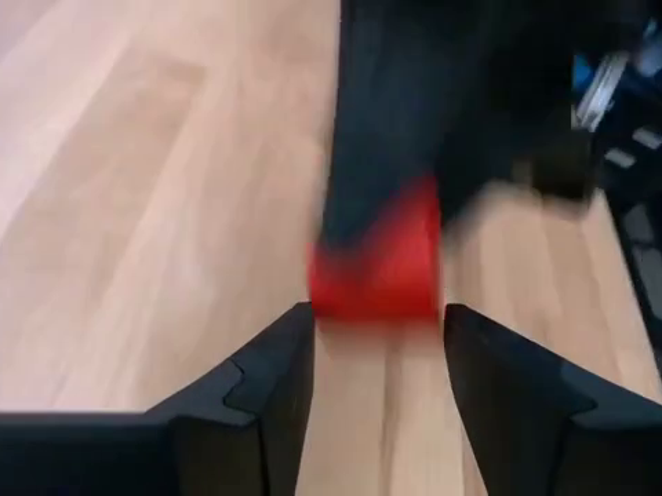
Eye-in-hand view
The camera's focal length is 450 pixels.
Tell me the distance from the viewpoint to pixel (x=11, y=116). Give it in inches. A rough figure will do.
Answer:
The range from the camera to pixel (x=11, y=116) is 8in.
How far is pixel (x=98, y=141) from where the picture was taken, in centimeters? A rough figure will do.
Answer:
The estimated depth of pixel (x=98, y=141) from the camera is 22cm.
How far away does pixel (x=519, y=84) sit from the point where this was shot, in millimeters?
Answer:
Looking through the camera, pixel (x=519, y=84) is about 118mm away.
